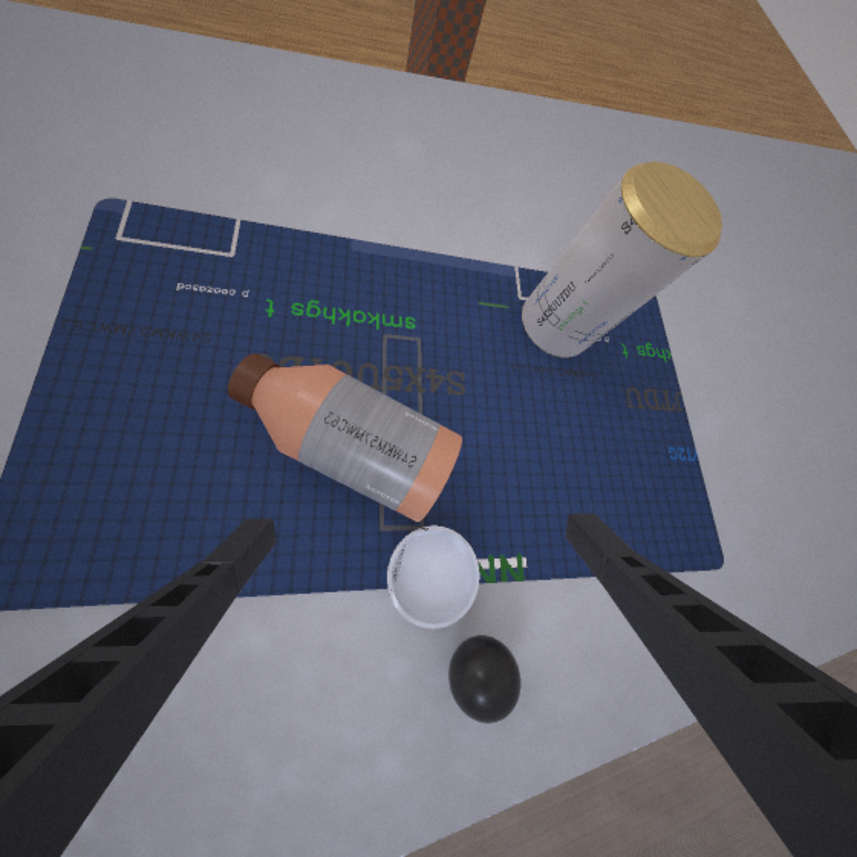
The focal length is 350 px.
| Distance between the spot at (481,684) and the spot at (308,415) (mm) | 162mm |
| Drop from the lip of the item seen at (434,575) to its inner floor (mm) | 9mm |
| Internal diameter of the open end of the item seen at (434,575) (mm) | 52mm |
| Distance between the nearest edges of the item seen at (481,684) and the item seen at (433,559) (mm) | 11mm |
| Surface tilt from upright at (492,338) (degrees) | 90 deg |
